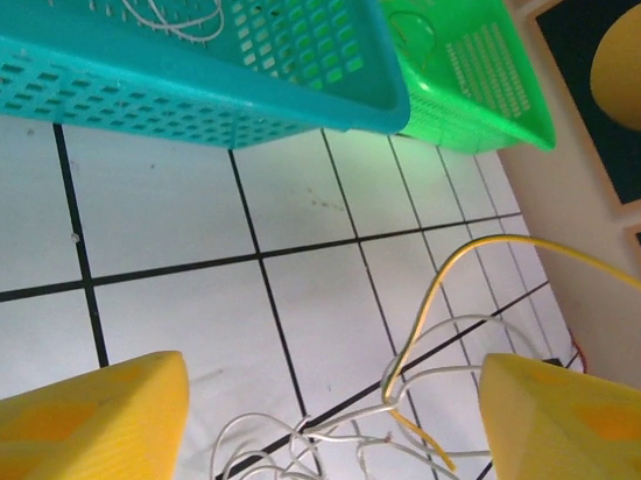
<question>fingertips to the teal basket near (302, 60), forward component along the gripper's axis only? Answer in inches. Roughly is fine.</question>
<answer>approximately 9 in</answer>
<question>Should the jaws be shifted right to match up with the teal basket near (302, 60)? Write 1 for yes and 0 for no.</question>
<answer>0</answer>
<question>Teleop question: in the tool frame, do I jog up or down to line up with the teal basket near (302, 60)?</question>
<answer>up</answer>
